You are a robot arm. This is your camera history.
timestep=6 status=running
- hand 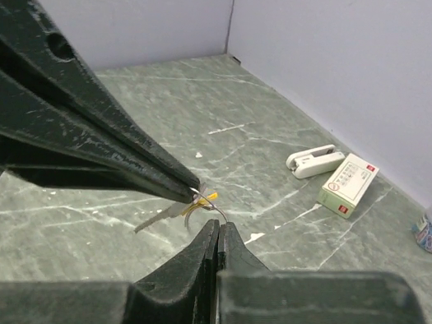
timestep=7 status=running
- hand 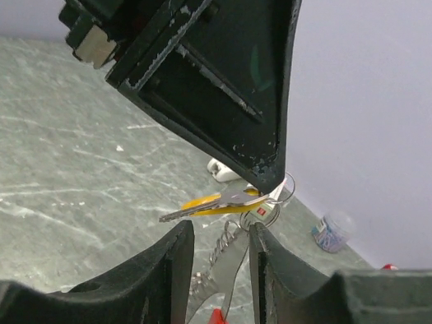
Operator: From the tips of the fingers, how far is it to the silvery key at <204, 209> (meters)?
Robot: 0.020 meters
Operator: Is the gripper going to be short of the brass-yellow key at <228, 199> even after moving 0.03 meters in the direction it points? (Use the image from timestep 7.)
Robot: No
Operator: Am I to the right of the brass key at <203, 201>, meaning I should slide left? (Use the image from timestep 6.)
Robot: Yes
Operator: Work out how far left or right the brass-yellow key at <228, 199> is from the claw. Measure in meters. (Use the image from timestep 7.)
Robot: Right 0.001 meters
